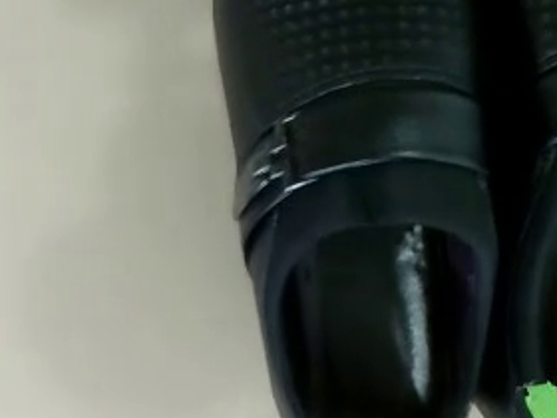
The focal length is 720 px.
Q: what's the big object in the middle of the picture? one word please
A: shoe
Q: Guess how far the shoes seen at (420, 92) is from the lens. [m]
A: 0.195
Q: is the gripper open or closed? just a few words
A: can't tell from this view
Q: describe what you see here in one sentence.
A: a black slip-on shoe with a strap and a textured toe sits on a pale surface, with part of another black shoe beside it at the right edge and a bit of bright green in the bottom right corner.
